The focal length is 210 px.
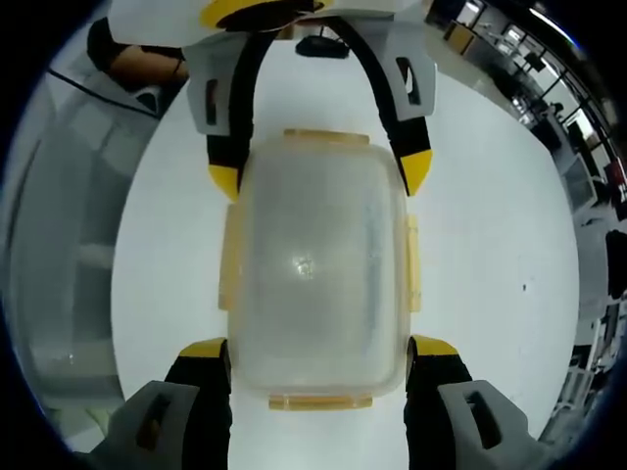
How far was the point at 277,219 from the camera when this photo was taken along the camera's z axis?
0.12 m

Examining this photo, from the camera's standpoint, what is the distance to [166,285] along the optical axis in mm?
162

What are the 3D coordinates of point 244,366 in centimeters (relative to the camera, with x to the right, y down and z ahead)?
(-4.3, 7.4, 9.9)

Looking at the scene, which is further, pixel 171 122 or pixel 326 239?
pixel 171 122

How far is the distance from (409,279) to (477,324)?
0.17m

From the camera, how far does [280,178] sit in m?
0.12

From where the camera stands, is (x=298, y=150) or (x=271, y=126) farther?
(x=271, y=126)

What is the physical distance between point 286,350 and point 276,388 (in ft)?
0.09

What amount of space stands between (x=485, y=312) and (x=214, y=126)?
31.9 cm

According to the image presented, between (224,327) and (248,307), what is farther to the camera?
(224,327)

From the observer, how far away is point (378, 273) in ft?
0.39

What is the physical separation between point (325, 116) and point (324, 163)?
0.14m

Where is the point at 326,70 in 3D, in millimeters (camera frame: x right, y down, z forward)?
(15, -278, 254)

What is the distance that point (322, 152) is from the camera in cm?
13.0

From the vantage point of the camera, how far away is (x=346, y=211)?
0.411ft

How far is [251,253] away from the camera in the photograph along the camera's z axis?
11.6 cm

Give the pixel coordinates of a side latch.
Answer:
(411, 260)

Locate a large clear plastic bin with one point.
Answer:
(69,255)

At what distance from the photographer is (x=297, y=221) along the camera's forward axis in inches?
4.81
